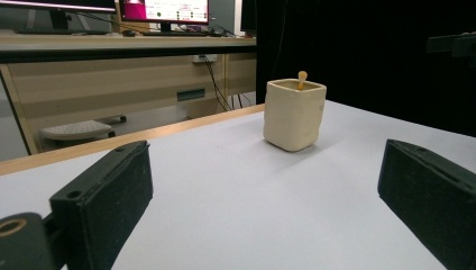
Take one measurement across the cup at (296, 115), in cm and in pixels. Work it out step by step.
Real span ≈ 9.5 cm
Edge pixels: (265, 111), (321, 119)
Span in the image = √((321 - 265)² + (119 - 111)²) = 57 px
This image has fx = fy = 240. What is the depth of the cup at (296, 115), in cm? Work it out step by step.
Distance = focal length × real span / span in the image = 240 × 9.5 / 57 = 40.0 cm
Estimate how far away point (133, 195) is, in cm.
7.9
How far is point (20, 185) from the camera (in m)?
0.309
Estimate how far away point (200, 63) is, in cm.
162.0
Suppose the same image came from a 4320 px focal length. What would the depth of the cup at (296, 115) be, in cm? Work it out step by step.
Distance = focal length × real span / span in the image = 4320 × 9.5 / 57 = 720.0 cm
